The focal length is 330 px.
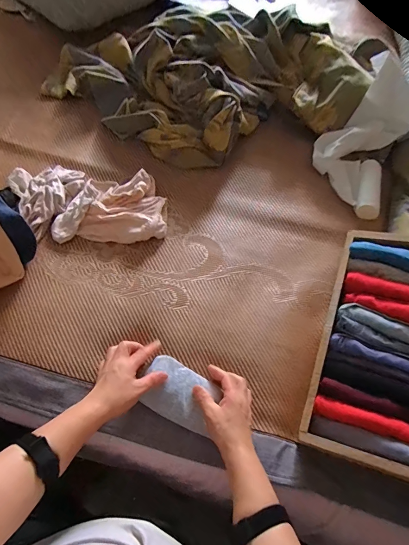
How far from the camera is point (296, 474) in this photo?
0.484 m

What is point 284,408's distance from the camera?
1.739ft

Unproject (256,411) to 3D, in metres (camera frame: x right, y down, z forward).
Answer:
(0.083, 0.228, 0.523)

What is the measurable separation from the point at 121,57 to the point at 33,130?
11.82 inches

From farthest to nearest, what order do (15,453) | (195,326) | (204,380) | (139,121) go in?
(139,121)
(195,326)
(204,380)
(15,453)

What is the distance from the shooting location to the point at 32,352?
1.716 ft

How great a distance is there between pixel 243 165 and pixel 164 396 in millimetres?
536

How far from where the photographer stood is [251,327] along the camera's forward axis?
1.956ft

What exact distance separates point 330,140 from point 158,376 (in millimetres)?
637

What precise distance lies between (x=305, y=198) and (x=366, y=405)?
0.449 metres

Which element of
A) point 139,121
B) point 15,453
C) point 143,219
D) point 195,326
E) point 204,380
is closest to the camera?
point 15,453

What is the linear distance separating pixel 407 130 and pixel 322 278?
43.9 centimetres

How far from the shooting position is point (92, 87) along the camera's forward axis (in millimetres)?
817

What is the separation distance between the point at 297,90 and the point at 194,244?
17.40 inches

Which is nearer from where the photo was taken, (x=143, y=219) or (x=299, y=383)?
(x=299, y=383)

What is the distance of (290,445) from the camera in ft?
1.669

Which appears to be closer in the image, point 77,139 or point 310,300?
point 310,300

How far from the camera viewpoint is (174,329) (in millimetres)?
574

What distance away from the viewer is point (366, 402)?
0.481 m

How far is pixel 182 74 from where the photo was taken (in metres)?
0.785

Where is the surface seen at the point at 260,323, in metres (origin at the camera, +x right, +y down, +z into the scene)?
(0.098, 0.096, 0.601)

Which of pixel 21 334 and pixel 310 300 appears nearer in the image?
pixel 21 334

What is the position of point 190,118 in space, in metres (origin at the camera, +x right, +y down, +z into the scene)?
(-0.036, -0.333, 0.794)
